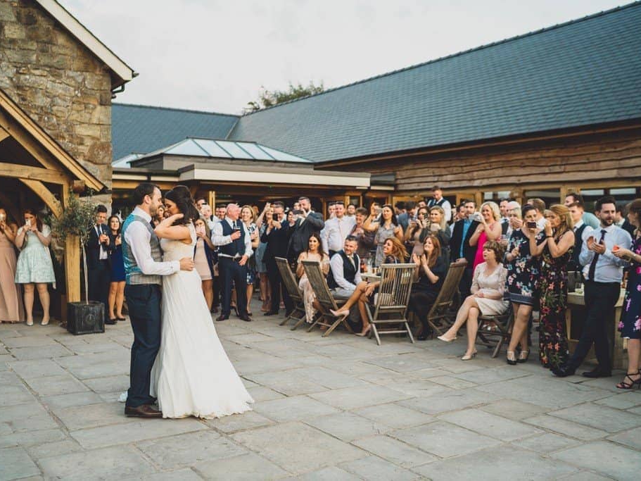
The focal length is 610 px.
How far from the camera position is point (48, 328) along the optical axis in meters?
8.87

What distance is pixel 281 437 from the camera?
13.9 feet

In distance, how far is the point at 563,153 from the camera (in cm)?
1316

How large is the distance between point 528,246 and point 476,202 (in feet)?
28.4

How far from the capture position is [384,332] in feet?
24.5

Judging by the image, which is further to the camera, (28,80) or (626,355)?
(28,80)

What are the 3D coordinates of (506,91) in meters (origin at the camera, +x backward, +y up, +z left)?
(-16.11, 3.92, -4.91)

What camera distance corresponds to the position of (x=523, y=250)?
6.47m

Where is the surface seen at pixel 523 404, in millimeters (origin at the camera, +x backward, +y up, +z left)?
(-5091, -1368, -1691)

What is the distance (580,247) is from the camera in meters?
7.17

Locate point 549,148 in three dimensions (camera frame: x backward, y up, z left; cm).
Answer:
(-1344, 203, -505)

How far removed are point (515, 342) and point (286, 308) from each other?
4.02 meters

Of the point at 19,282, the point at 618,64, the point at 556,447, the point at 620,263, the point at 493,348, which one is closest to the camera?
the point at 556,447

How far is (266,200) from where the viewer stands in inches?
740

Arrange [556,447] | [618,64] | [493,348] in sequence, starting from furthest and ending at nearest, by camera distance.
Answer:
1. [618,64]
2. [493,348]
3. [556,447]

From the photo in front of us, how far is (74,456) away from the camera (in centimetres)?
389

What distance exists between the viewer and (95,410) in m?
4.91

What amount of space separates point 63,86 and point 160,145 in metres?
14.9

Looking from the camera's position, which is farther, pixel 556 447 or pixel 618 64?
pixel 618 64

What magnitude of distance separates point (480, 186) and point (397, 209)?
2.74m

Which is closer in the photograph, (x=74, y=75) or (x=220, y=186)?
(x=74, y=75)

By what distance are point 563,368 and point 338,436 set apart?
298 centimetres

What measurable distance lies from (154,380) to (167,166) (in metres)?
11.6
